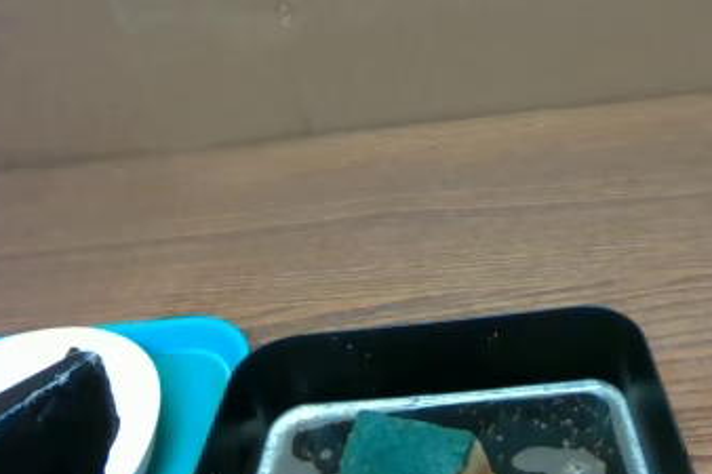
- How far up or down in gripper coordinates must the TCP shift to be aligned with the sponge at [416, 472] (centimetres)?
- down by 15.3 cm
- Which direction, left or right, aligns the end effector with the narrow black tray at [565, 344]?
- right
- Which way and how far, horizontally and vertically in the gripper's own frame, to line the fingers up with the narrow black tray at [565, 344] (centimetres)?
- right by 5.9 cm, down by 14.7 cm
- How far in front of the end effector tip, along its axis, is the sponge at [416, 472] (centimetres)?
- approx. 11.2 cm
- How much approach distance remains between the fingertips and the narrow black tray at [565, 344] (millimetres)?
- approx. 178 mm
